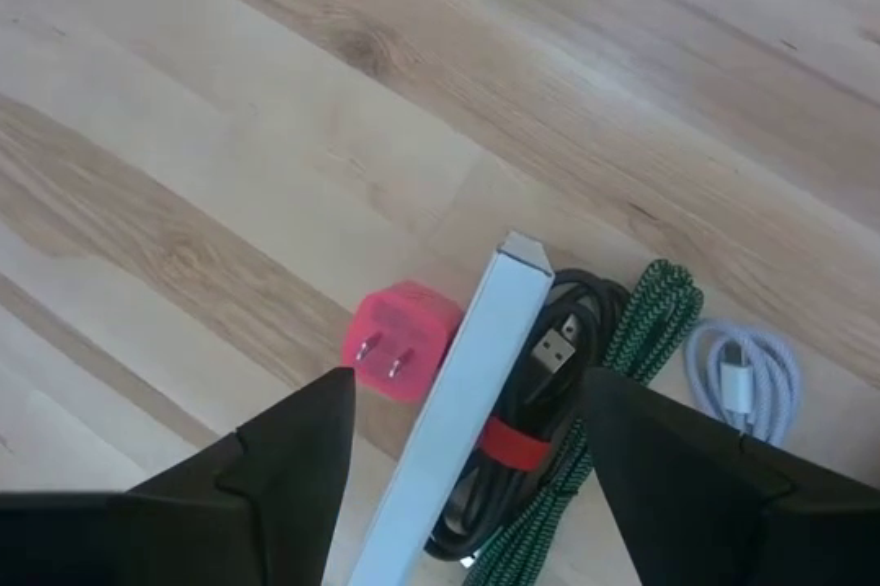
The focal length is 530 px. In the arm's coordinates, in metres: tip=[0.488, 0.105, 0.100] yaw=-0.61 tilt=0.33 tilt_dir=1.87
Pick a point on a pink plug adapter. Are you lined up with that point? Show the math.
Pink plug adapter: at (400, 340)
Going straight down, the gripper lands at: (486, 359)
Gap right in the image ≈ -0.035 m
Gap up in the image ≈ -0.009 m, ignoring height (the point only appears above the landing spot because of the viewpoint)
Image right, in the arm's axes = (cos(yaw), sin(yaw)) = (cos(-0.61), sin(-0.61)) = (0.820, -0.573)
Image up, in the arm's axes = (-sin(yaw), cos(yaw)) = (0.573, 0.820)
Move = gap right * image right + gap up * image up = -0.035 * (0.820, -0.573) + (-0.009) * (0.573, 0.820) = (-0.034, 0.013) m
Target = tip + move = (0.488, 0.105) + (-0.034, 0.013) = (0.454, 0.118) m
Length of the move = sqrt((-0.034)^2 + 0.013^2) = 0.036 m
Lined up (within 0.02 m)? 0.036 >= 0.02, so no
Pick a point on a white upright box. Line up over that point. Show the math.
White upright box: at (443, 431)
Going straight down, the gripper lands at: (486, 359)
Gap right in the image ≈ -0.010 m
Gap up in the image ≈ -0.019 m
Image right, in the arm's axes = (cos(yaw), sin(yaw)) = (cos(-0.61), sin(-0.61)) = (0.820, -0.573)
Image up, in the arm's axes = (-sin(yaw), cos(yaw)) = (0.573, 0.820)
Move = gap right * image right + gap up * image up = -0.010 * (0.820, -0.573) + (-0.019) * (0.573, 0.820) = (-0.019, -0.010) m
Target = tip + move = (0.488, 0.105) + (-0.019, -0.010) = (0.469, 0.095) m
Length of the move = sqrt((-0.019)^2 + (-0.010)^2) = 0.021 m
Lined up before moving (within 0.02 m)? 0.021 >= 0.02, so no
